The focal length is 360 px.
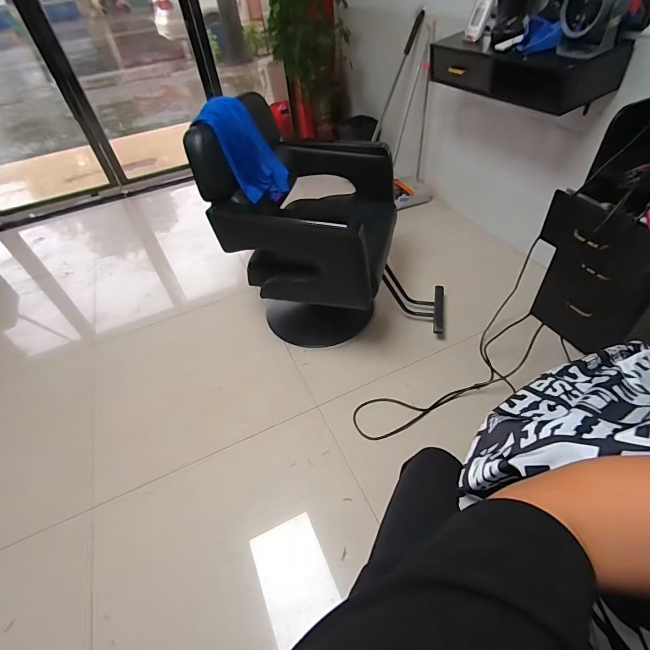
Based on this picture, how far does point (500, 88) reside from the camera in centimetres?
124.6

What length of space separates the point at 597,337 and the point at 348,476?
94.0cm

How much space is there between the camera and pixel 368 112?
2.272 meters

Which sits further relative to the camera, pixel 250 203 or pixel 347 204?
pixel 347 204

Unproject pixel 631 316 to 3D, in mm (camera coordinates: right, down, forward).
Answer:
(904, -26, 1060)

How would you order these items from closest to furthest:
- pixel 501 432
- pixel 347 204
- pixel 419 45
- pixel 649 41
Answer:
pixel 501 432 → pixel 649 41 → pixel 347 204 → pixel 419 45

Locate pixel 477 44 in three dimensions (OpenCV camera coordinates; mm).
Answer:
(576, -1059, 1359)

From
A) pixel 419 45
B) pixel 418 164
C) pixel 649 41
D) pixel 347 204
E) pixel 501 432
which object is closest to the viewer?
pixel 501 432

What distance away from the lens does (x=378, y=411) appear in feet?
4.110

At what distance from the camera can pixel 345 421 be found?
4.044ft

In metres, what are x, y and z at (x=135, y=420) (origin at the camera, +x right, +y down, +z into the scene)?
(-0.679, 0.343, 1.291)

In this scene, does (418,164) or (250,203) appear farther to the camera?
(418,164)

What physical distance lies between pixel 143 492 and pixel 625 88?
76.42 inches

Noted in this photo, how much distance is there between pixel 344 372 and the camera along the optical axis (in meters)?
1.383

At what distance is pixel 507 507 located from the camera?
0.856 ft

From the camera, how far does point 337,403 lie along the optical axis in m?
1.275

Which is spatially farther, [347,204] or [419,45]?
[419,45]

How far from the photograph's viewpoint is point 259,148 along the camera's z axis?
1191 millimetres

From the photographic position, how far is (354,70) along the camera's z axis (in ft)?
7.057

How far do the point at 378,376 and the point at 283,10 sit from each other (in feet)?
6.659

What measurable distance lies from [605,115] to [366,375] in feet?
3.871

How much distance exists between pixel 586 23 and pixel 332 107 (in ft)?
5.042

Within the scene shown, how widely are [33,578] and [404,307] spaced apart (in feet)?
4.644
